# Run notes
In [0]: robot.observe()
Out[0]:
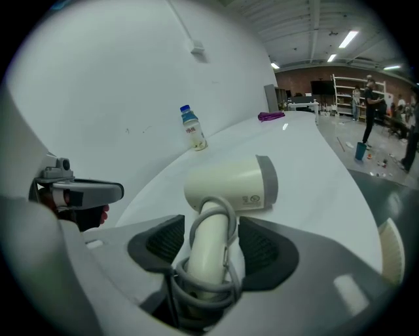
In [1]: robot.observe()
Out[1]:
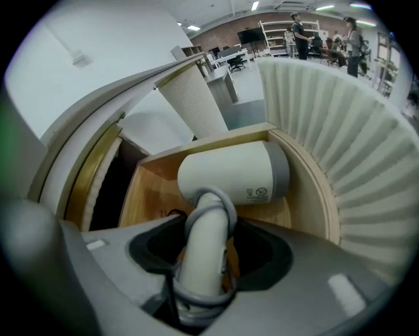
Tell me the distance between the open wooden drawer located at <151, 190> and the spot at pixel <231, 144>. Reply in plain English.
A straight line from the open wooden drawer located at <151, 190> to the spot at pixel <231, 144> would be 20.9 centimetres long.
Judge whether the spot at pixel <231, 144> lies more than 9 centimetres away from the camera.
yes
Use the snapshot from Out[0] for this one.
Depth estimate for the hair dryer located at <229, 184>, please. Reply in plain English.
In camera coordinates, the hair dryer located at <229, 184> has a depth of 11.2 centimetres.
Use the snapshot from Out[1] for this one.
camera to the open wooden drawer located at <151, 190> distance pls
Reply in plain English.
The z-distance from the camera to the open wooden drawer located at <151, 190> is 21.3 centimetres.
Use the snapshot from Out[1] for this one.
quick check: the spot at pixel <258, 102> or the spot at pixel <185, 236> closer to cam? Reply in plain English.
Of the spot at pixel <258, 102> and the spot at pixel <185, 236>, the shallower in depth is the spot at pixel <185, 236>.
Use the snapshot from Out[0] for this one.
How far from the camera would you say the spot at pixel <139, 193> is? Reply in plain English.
From where the picture was taken, the spot at pixel <139, 193> is about 30.6 centimetres away.
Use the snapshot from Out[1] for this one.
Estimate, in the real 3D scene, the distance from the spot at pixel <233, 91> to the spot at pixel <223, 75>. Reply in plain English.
The straight-line distance between the spot at pixel <233, 91> and the spot at pixel <223, 75> is 56.9 centimetres.
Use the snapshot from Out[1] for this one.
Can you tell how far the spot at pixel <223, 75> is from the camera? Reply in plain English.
Seen from the camera, the spot at pixel <223, 75> lies at a depth of 97.5 centimetres.
